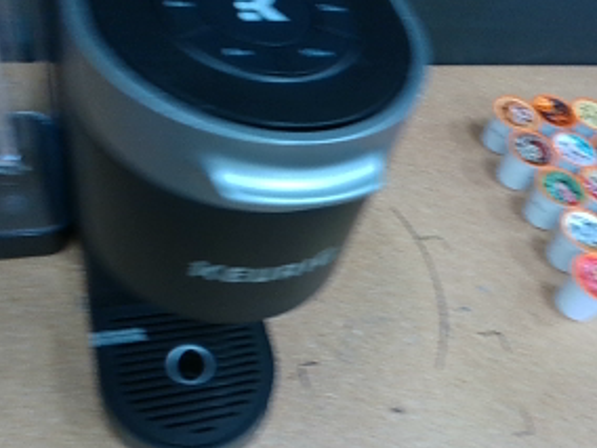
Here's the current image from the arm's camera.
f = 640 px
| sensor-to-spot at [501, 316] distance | 21.8 in |
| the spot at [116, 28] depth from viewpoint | 7.7 in |
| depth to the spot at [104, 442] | 16.4 in |
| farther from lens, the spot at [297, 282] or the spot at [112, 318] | The spot at [112, 318] |
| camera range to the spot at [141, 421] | 15.9 in |
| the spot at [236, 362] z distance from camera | 17.3 in |
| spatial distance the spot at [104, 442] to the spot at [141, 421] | 1.4 in |
